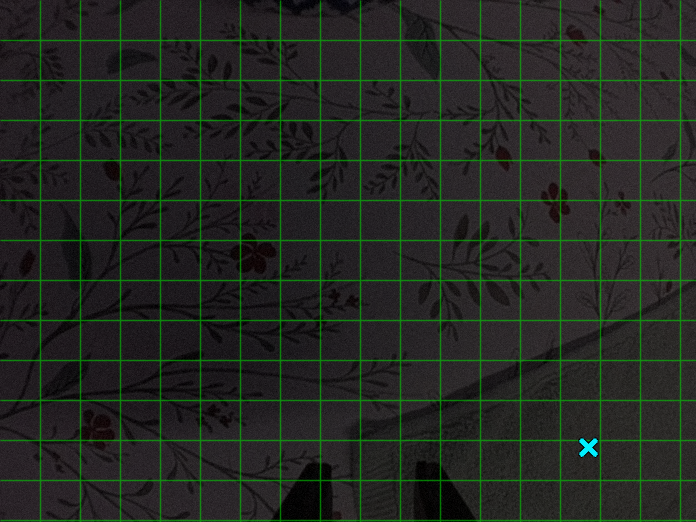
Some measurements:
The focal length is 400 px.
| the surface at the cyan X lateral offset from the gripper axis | right 10.3 cm |
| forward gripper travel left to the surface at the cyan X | 4.8 cm |
